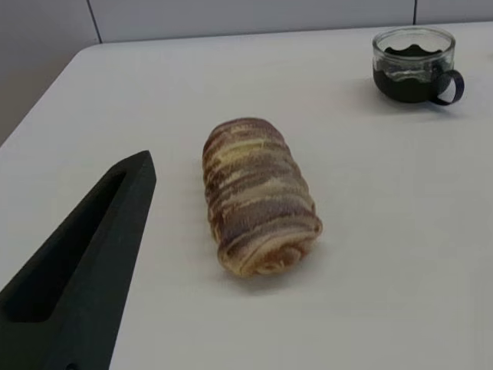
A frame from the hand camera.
> After mirroring the image top-to-bottom, is the cup on the left or right side?
(A) right
(B) left
(A) right
> Which way should a virtual pan shift the view, right or left, so that the cup drifts toward the edge?
(A) left
(B) right
(A) left
